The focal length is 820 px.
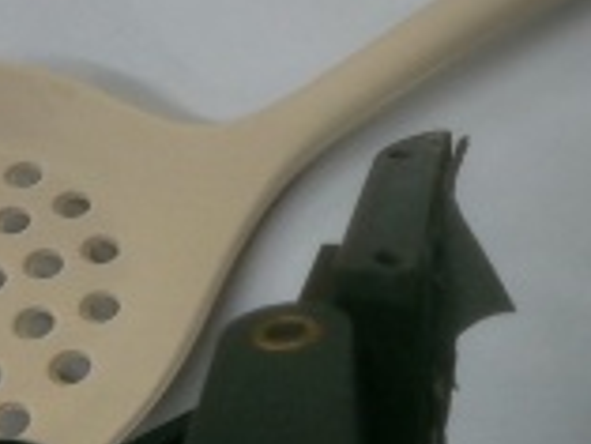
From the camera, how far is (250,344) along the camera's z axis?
0.236 feet

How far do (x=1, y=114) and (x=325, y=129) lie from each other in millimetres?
72

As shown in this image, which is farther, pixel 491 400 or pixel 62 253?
pixel 62 253

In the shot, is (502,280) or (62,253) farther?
(62,253)

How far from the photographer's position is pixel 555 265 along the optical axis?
149mm

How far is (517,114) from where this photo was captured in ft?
0.53

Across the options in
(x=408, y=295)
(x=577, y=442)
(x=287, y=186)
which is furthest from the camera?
(x=287, y=186)

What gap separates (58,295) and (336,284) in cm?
11.4

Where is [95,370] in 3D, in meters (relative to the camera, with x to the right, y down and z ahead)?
(-0.036, 0.028, 0.171)

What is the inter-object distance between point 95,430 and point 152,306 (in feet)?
0.08

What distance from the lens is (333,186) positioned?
17.6 cm

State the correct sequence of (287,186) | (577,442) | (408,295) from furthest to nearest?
1. (287,186)
2. (577,442)
3. (408,295)

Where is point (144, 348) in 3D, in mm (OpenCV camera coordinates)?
(-27, 24, 169)

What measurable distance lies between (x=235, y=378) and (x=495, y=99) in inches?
4.48

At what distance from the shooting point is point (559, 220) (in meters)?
0.15

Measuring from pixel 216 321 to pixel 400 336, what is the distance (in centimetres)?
10.6

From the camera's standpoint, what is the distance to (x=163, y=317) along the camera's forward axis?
0.563 ft

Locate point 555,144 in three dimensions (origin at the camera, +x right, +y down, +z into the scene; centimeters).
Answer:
(5.1, -1.5, 15.6)

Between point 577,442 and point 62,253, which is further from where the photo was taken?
point 62,253

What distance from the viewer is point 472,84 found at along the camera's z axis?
0.554ft

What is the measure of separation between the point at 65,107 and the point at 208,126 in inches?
1.29

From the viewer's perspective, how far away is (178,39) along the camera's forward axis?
0.21m

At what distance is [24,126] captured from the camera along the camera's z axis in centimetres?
19.4
